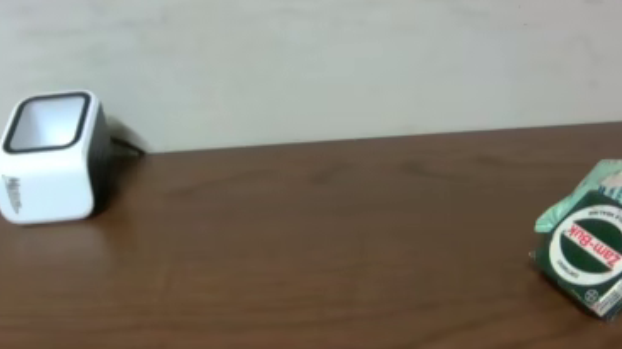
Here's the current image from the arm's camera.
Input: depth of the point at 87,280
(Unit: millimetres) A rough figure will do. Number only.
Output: 411
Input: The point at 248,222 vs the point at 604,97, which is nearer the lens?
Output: point at 248,222
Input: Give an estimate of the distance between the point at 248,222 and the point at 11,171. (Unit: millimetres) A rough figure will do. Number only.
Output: 211
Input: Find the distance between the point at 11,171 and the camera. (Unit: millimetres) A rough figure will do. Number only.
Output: 471
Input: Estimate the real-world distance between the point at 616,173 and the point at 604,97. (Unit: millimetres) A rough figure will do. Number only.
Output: 204
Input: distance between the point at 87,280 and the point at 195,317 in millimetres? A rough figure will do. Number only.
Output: 106
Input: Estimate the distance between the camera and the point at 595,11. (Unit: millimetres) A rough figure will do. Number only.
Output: 559
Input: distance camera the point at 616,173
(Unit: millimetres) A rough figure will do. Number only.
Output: 425
